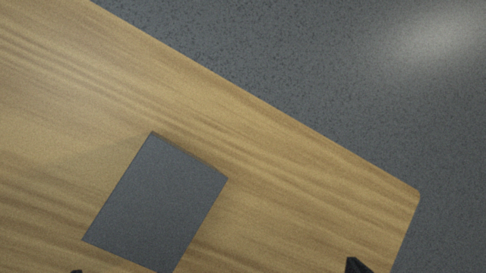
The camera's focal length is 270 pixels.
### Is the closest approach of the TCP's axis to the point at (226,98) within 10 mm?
nope

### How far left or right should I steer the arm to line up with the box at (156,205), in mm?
43 mm to the left

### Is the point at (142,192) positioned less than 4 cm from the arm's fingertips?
nope

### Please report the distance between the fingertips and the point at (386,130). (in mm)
~270 mm

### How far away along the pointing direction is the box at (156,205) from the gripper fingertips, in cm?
~6.7 cm

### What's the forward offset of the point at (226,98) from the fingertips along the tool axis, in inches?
~6.4 in

